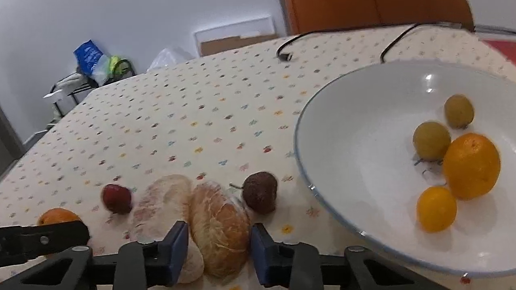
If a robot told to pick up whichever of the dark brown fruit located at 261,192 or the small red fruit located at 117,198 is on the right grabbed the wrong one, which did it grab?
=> The small red fruit
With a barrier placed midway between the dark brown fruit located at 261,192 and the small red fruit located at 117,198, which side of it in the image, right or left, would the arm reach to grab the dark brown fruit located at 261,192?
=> Right
